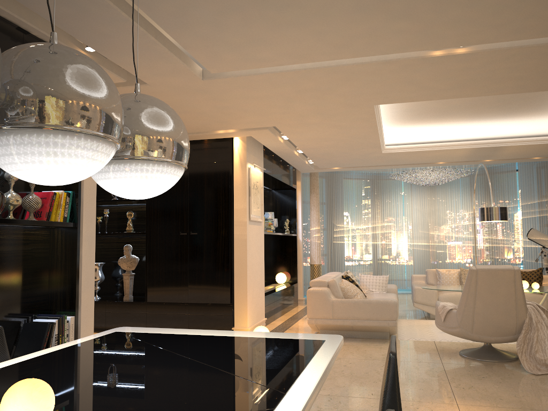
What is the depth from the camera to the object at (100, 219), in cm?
699.4
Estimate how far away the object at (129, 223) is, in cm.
692.1
